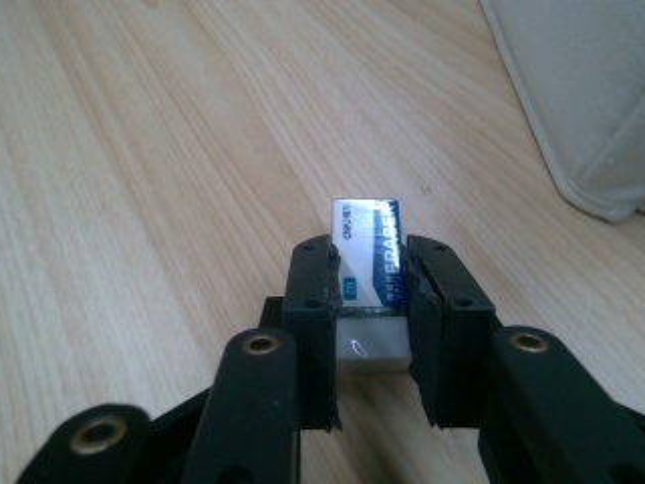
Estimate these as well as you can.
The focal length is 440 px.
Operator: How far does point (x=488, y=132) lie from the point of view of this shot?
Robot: Approx. 0.144 meters
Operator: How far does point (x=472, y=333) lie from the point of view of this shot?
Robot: Approx. 0.068 meters
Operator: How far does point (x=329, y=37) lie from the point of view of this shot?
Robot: Approx. 0.171 meters
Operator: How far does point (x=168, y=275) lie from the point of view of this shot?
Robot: Approx. 0.119 meters
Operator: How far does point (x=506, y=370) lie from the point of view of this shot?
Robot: Approx. 0.060 meters
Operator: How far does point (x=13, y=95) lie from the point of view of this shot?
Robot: Approx. 0.158 meters
